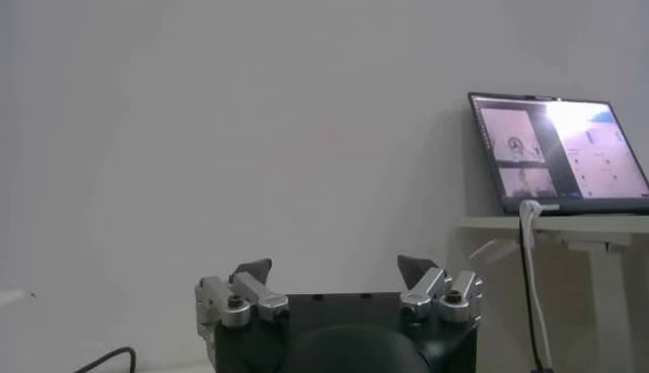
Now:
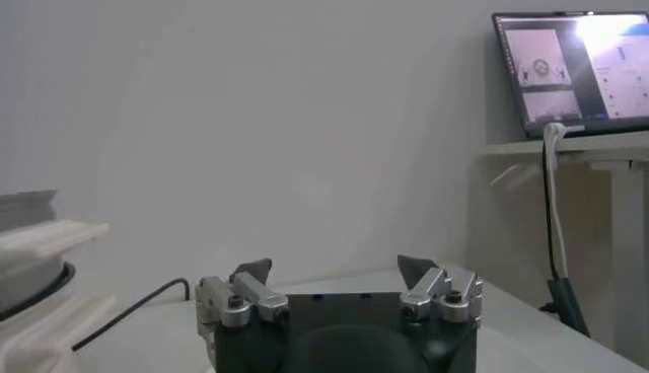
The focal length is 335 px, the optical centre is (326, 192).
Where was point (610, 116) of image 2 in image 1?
[584, 195]
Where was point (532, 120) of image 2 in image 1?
[509, 194]
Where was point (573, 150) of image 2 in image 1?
[549, 229]
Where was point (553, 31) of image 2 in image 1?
[525, 113]
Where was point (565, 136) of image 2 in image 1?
[541, 214]
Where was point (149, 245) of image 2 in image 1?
[96, 306]
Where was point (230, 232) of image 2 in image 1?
[190, 296]
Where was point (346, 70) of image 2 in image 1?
[326, 135]
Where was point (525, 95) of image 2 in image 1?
[501, 170]
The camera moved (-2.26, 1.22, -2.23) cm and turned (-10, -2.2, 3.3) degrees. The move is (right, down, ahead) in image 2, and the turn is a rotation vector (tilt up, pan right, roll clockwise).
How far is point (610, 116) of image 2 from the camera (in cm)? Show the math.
In image 1: (584, 195)
Lens distortion: small
Without the rotation = (584, 195) rotated by (10, 2.2, -3.3) degrees = (608, 119)
Disparity in y = 119 - 116 = 3 px, too small to triangulate
Depth by eye ~ 61.8 cm
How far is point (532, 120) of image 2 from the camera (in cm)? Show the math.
In image 1: (509, 194)
Lens distortion: small
Without the rotation = (509, 194) rotated by (10, 2.2, -3.3) degrees = (528, 123)
Disparity in x = 528 - 532 = -4 px, too small to triangulate
Depth by eye ~ 59.1 cm
